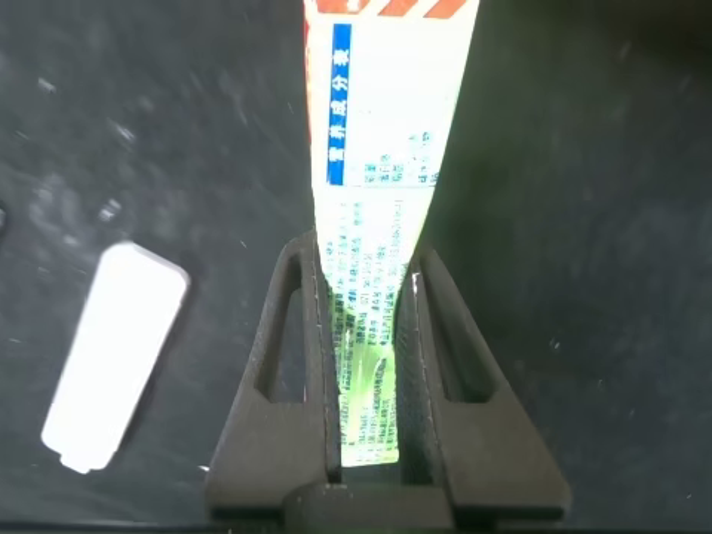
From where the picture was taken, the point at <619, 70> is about 17 cm away.
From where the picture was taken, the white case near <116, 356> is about 22 cm away.
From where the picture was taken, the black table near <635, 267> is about 20 cm away.
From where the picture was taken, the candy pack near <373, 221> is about 10 cm away.
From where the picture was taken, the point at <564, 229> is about 19 cm away.
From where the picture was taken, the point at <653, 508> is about 24 cm away.
